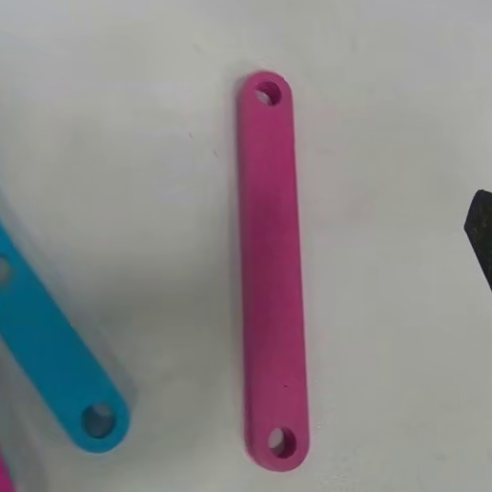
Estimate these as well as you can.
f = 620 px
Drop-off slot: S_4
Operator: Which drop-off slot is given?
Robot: S_4
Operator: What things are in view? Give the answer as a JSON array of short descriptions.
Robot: ["pink bar with a hole at each end", "blue bar with holes", "pink object partly in view at the bottom left corner", "black pointed object at the right edge", "whitish surface"]
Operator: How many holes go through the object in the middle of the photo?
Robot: Two
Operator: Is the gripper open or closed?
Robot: Can't tell from this view
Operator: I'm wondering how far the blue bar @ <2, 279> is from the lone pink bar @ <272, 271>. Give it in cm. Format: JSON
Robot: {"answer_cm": 8.2}
